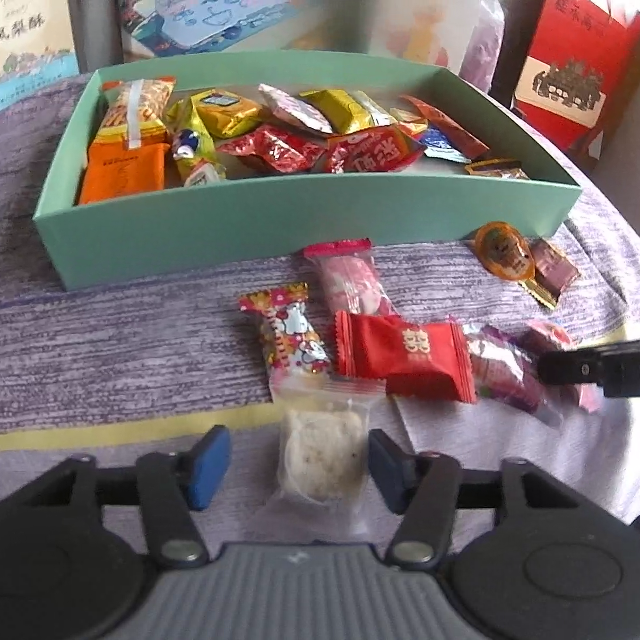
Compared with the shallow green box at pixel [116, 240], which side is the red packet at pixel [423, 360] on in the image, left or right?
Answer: right
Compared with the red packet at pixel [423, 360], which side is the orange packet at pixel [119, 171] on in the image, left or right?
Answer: left
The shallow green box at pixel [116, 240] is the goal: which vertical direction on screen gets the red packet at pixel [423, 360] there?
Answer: up
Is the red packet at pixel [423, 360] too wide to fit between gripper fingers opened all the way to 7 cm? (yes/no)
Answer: No
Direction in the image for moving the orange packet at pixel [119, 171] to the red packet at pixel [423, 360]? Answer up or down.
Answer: down
